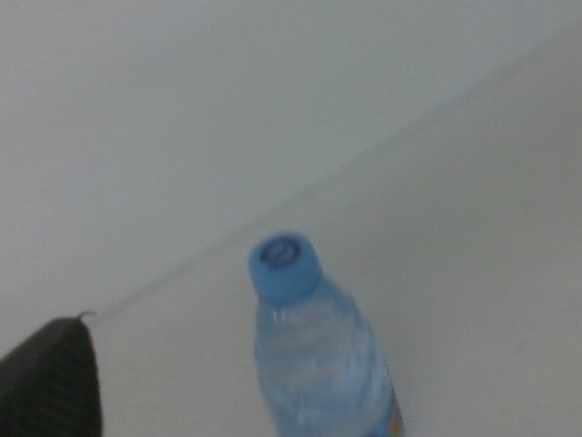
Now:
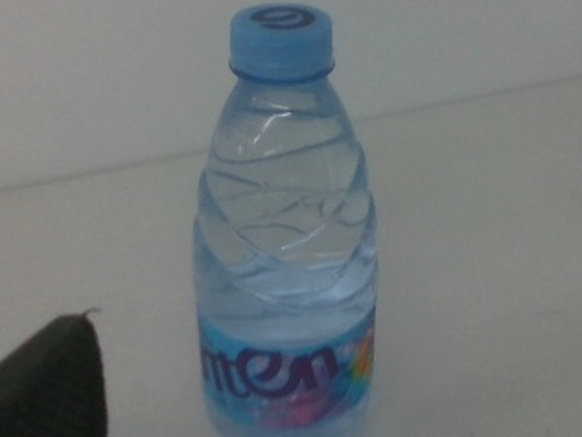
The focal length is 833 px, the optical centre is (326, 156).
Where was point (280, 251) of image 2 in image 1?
[322, 397]
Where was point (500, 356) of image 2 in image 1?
[493, 372]
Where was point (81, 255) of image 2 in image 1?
[171, 364]
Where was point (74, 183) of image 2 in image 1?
[143, 298]
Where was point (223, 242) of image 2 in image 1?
[284, 398]
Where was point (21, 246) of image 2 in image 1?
[124, 367]
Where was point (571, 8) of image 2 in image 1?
[495, 19]
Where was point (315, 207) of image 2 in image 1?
[337, 366]
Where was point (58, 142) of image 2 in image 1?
[121, 270]
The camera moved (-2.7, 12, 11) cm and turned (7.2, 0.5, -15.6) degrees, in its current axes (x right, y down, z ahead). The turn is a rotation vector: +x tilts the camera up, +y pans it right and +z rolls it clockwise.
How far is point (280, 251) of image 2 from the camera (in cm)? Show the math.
Match in image 1: (322, 397)
Lens distortion: small
Without the rotation = (322, 397) rotated by (-7.2, -0.5, 15.6) degrees = (232, 503)
Disparity in y = 503 − 251 = 252 px
Pixels from centre = 503 − 156 = 347 px
Depth = (focal length × move down − pixels from centre × move ahead) ÷ disparity = (833 × 12 − 347 × 11) ÷ 252 = (9996 − 3817) ÷ 252 = 6179 ÷ 252 = 24.5 cm
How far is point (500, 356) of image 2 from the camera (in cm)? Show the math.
Match in image 1: (493, 372)
Lens distortion: small
Without the rotation = (493, 372) rotated by (-7.2, -0.5, 15.6) degrees = (411, 525)
Disparity in y = 525 − 356 = 169 px
Pixels from centre = 525 − 156 = 369 px
Depth = (focal length × move down − pixels from centre × move ahead) ÷ disparity = (833 × 12 − 369 × 11) ÷ 169 = (9996 − 4059) ÷ 169 = 5937 ÷ 169 = 35.1 cm
